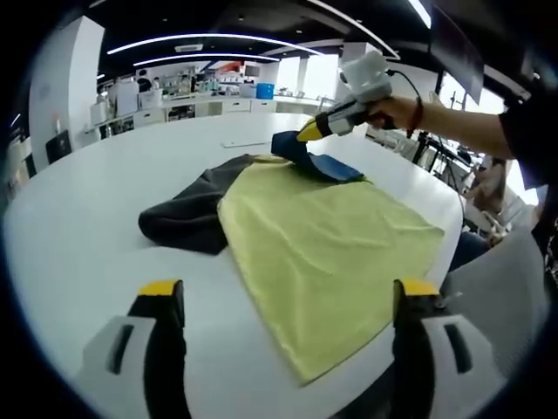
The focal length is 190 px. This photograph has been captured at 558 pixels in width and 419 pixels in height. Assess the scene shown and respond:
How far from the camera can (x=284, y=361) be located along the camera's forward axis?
0.392 feet

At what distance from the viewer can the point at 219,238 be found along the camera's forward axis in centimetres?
22.6

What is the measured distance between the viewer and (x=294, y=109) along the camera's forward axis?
2.820 meters

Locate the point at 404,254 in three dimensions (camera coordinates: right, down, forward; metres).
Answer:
(0.184, 0.075, 0.240)

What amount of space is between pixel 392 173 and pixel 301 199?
39.3 cm

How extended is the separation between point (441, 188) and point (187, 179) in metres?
0.822

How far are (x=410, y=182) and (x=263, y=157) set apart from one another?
462 millimetres

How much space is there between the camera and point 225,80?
449.9 cm

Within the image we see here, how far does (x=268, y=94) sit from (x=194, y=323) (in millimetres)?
2835

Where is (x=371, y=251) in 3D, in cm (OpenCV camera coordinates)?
(12.3, 6.5, 24.0)

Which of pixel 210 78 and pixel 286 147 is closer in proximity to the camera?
pixel 286 147

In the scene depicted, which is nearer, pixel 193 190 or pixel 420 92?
pixel 193 190

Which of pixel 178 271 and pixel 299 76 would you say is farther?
pixel 299 76

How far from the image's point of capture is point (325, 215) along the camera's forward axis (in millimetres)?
297

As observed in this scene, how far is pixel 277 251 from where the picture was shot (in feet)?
0.730

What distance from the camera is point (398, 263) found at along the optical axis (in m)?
0.226

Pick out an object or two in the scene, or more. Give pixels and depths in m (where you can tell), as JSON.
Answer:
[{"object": "blue bin", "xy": [265, 90], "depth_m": 2.302}, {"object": "large white table", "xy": [105, 209]}]

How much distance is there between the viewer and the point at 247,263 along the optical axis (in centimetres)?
20.3
